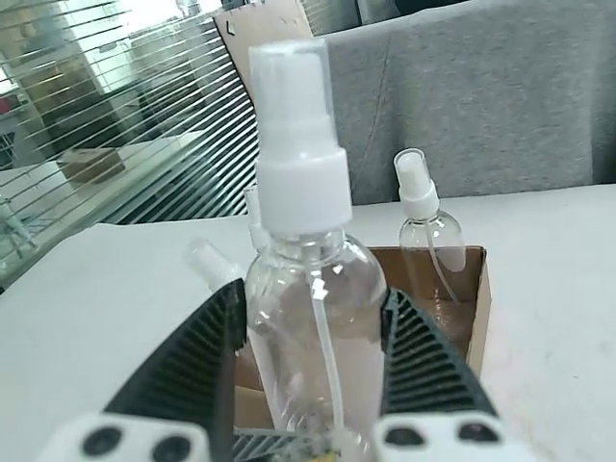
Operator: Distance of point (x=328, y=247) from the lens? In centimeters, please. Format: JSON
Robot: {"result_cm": 11.9}
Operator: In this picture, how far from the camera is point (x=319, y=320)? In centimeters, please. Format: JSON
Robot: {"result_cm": 12.1}
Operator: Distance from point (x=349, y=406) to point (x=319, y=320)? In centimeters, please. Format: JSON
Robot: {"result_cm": 3.4}
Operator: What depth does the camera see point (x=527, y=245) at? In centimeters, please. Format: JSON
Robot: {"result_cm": 39.6}
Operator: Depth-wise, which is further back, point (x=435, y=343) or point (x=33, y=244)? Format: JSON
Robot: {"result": "point (x=33, y=244)"}
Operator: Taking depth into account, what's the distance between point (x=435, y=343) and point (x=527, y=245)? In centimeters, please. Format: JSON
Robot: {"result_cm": 33.7}
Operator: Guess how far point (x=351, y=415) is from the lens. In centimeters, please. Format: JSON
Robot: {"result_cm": 13.7}
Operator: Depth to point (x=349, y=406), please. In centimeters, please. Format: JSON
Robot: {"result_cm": 13.5}
